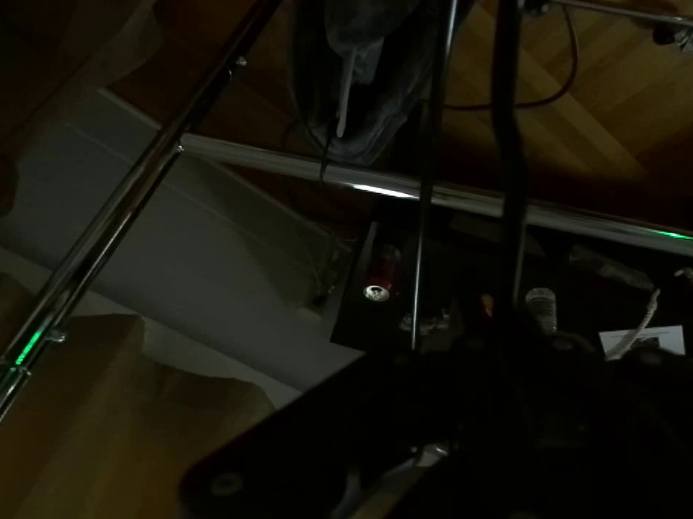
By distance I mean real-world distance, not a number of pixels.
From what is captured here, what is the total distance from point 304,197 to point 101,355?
2.785 ft

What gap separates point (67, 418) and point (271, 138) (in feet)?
2.97

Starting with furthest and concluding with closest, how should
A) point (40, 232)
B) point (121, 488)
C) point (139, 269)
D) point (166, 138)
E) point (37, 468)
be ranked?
point (139, 269) > point (40, 232) > point (121, 488) > point (37, 468) > point (166, 138)

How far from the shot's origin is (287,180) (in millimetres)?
1670

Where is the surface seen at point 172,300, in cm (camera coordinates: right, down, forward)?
(-44.1, 10.4, 139.1)

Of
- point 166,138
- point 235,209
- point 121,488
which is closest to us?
point 166,138

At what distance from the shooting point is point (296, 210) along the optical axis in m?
1.76

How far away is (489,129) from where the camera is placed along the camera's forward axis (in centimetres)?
135.1

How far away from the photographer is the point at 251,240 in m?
1.63

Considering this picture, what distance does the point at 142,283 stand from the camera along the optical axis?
4.467 feet

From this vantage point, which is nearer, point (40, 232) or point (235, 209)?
point (40, 232)

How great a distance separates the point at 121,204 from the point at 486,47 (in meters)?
1.02

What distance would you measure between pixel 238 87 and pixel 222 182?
1.092 feet

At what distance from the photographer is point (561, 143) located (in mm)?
1337

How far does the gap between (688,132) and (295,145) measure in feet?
3.39

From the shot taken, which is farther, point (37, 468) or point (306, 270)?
point (306, 270)

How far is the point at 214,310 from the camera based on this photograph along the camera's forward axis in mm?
1446

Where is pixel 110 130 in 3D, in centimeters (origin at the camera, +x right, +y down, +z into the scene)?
(-64.2, -35.3, 150.6)

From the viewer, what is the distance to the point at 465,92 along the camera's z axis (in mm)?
1287

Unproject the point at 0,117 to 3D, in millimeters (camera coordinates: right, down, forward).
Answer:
(-544, -224, 882)

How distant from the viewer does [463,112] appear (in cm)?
133.0

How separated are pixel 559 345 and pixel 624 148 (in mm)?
1391

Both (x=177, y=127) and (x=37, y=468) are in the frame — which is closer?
(x=177, y=127)
